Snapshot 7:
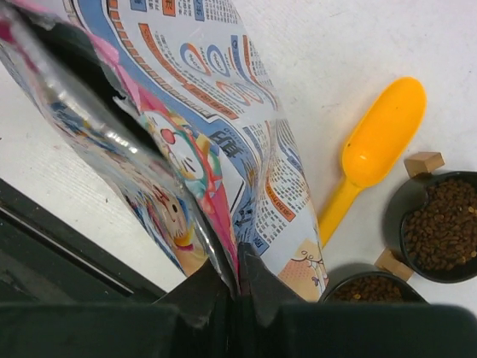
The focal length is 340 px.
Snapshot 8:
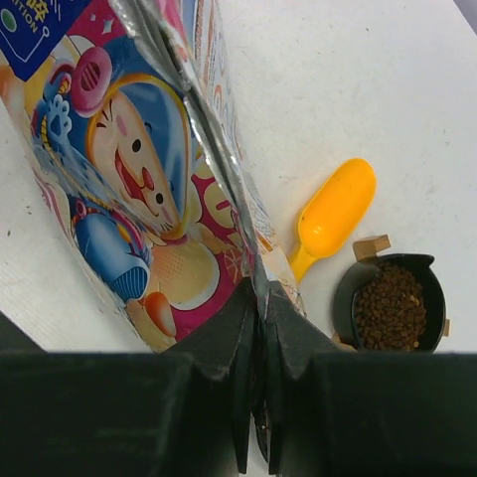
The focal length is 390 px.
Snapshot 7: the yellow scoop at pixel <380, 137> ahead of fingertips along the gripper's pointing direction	20.6cm.
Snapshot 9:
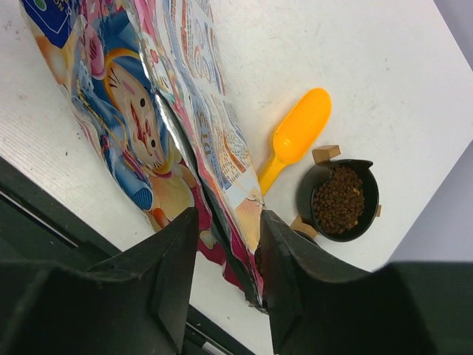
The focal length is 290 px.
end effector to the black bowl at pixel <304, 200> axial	17.5cm.
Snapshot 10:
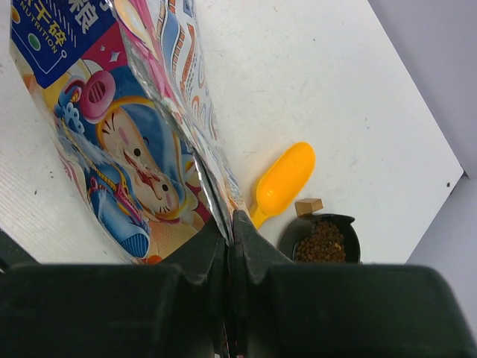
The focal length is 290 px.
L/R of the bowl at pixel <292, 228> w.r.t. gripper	Right.
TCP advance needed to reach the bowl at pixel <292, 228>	14.8cm.
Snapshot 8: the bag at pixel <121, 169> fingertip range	10.2cm.
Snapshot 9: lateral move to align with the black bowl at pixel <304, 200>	10.9cm right.
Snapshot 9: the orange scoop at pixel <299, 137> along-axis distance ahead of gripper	23.5cm.
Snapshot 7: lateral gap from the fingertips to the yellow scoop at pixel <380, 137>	15.3cm right.
